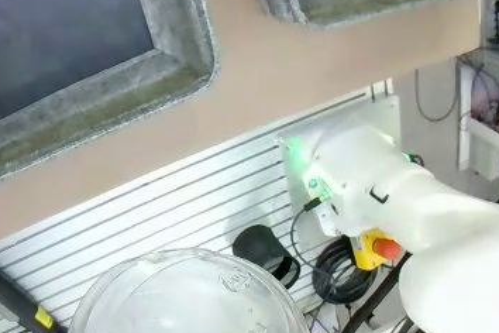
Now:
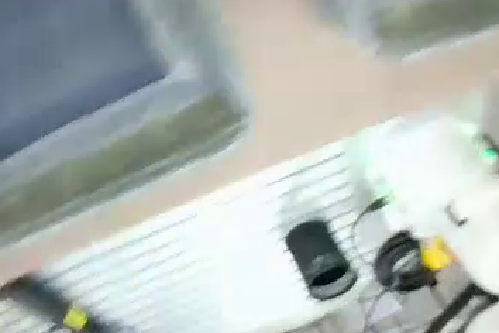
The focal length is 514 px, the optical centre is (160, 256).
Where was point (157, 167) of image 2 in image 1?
[146, 105]
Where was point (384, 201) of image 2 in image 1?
[318, 200]
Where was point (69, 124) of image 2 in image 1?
[73, 84]
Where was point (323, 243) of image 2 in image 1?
[269, 241]
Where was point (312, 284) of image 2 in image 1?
hidden
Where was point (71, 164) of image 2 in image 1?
[71, 118]
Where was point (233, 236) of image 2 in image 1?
[188, 239]
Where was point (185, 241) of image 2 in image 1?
[146, 243]
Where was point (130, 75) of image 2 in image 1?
[123, 47]
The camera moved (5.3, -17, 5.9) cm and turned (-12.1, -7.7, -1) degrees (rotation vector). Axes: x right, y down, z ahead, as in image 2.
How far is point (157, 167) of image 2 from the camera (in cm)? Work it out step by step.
Same point in image 1: (146, 105)
Lens distortion: small
Corrected for the turn = (146, 105) rotated by (12.1, 7.7, 1) degrees = (221, -24)
Parallax in y = -24 - 167 = -191 px
Pixels from centre = -24 - 256 = -280 px
Depth = (focal length × move down - pixels from centre × move ahead) / parallax = (514 × (-17) - (-280) × 5.9) / (-191) = (-8738 - (-1652)) / (-191) = -7086 / (-191) = 37.1 cm
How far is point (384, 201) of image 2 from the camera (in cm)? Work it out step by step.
Same point in image 1: (318, 200)
Lens distortion: too large to triangulate
Estimated depth ≈ 66.6 cm
